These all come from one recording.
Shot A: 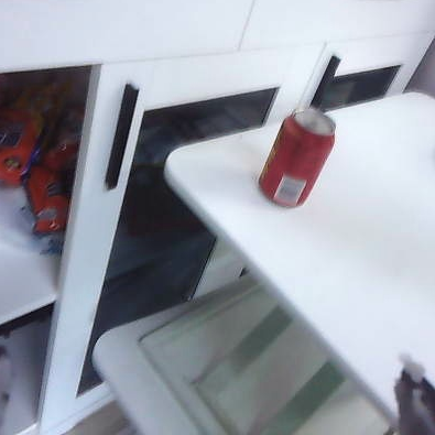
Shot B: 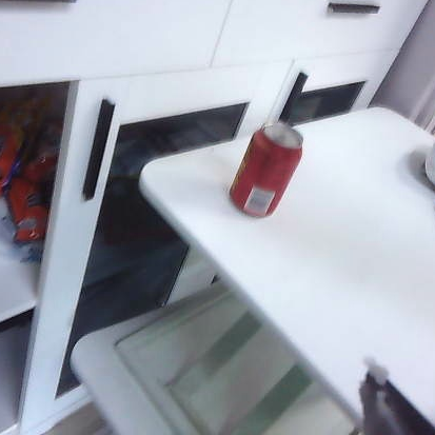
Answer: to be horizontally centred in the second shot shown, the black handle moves right.
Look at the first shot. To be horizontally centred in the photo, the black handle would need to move right.
